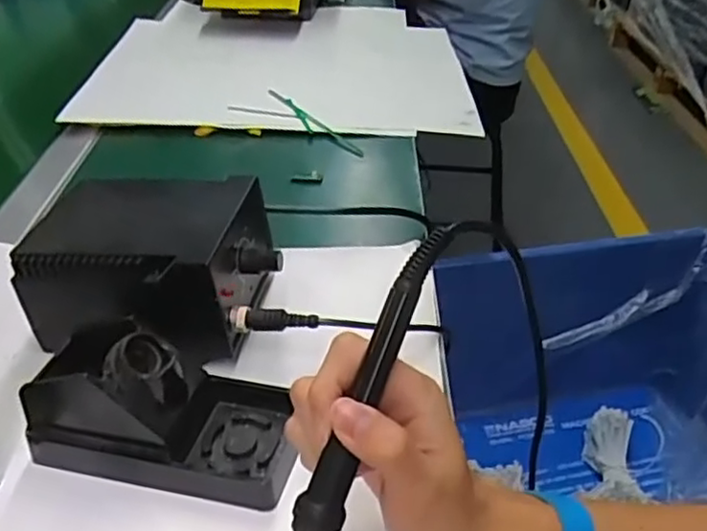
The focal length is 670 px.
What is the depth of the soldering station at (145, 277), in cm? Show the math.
Endpoints: (11, 265), (276, 265)
Actual span ≈ 18.9 cm
Span in pixels = 276 − 11 = 265 px
Depth = focal length × actual span / span in pixels = 670 × 18.9 / 265 = 47.8 cm
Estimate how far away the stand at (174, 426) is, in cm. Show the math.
Endpoints: (20, 396), (295, 453)
Actual span ≈ 16.7 cm
Span in pixels = √((295 − 20)² + (453 − 396)²) = 281 px
Depth = focal length × actual span / span in pixels = 670 × 16.7 / 281 = 39.8 cm
